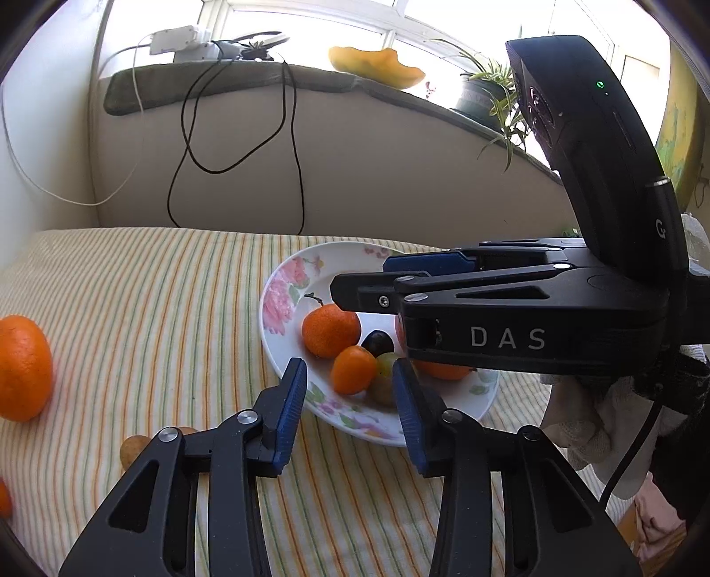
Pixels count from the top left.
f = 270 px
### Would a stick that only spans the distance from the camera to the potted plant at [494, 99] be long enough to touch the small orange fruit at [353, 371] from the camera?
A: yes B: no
A

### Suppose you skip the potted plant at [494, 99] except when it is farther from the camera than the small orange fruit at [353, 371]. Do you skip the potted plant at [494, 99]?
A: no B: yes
A

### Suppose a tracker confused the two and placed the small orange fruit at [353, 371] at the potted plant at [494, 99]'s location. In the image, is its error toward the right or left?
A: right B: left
A

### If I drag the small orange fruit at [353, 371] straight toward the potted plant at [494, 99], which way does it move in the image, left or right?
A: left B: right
B

